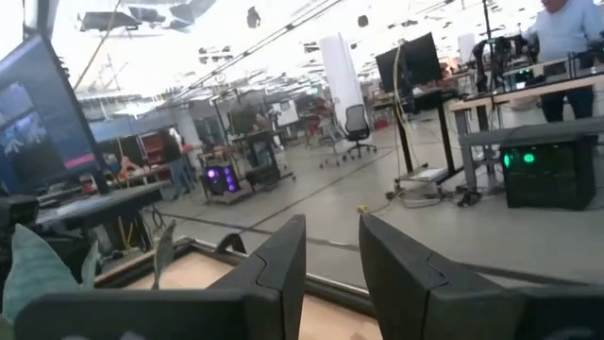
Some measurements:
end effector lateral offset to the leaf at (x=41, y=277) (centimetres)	20 left
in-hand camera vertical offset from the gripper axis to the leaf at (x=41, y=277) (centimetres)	9 down
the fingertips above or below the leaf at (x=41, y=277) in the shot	above
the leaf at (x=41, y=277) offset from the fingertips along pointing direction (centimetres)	8
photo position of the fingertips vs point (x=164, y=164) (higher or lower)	lower
